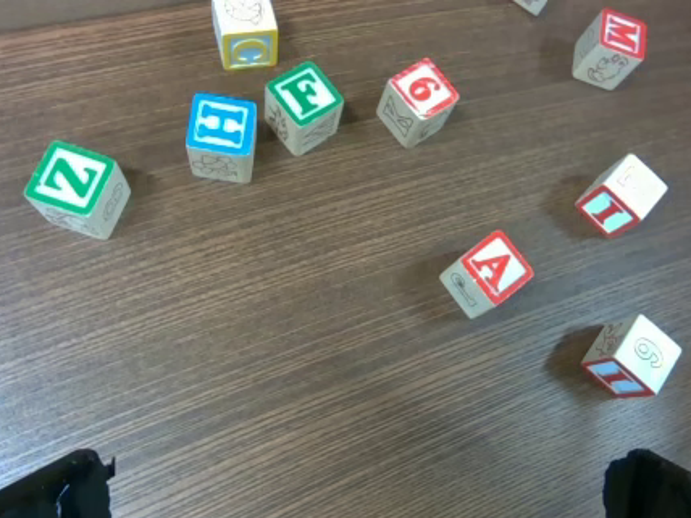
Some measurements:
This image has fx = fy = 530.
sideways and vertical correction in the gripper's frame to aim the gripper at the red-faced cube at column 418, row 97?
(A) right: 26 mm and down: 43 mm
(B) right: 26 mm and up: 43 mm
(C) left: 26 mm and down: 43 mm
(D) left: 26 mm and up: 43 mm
(B) right: 26 mm and up: 43 mm
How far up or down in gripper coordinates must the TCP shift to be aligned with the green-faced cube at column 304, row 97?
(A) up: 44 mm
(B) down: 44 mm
(A) up: 44 mm
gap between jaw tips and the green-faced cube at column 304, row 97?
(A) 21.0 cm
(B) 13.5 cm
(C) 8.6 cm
(A) 21.0 cm
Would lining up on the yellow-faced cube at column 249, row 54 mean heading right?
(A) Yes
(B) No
(B) No
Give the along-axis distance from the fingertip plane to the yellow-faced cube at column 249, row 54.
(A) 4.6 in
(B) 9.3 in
(B) 9.3 in
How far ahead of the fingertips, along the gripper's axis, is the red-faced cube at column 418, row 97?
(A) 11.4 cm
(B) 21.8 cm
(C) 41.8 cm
(B) 21.8 cm
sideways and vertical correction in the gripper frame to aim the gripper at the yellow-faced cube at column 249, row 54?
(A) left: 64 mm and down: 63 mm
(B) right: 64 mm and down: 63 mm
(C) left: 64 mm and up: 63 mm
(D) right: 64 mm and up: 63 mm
(C) left: 64 mm and up: 63 mm
